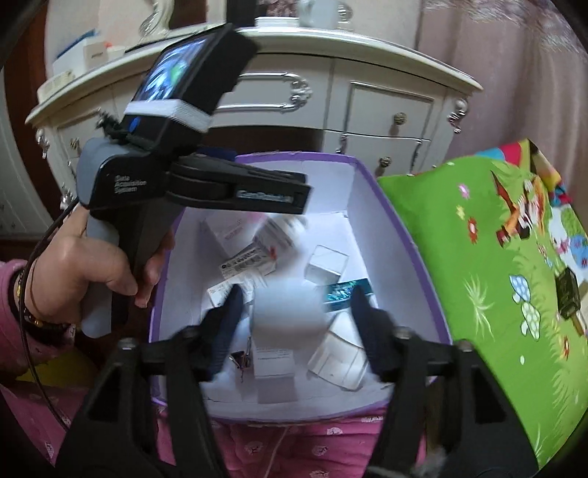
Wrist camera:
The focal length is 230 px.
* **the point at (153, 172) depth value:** 0.08 m
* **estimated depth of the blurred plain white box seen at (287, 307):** 0.27 m
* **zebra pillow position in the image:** not in frame
